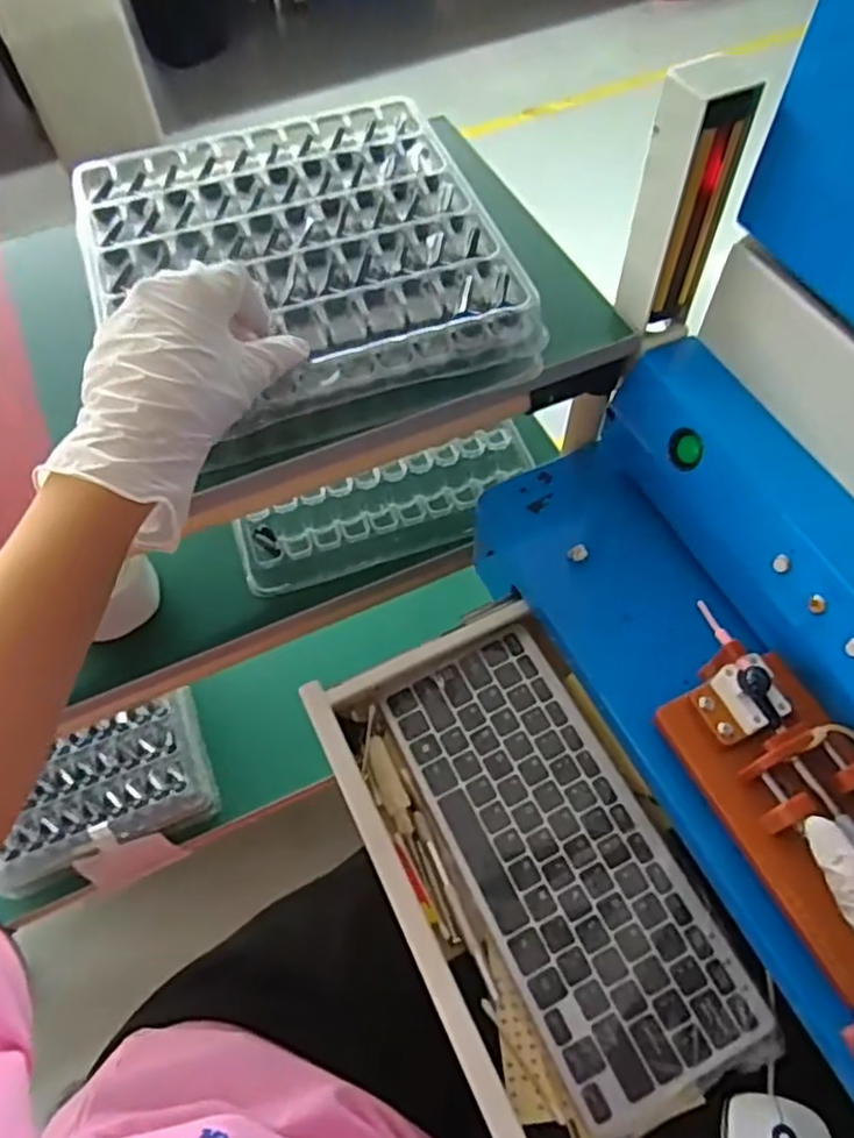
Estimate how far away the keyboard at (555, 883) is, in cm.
46.3
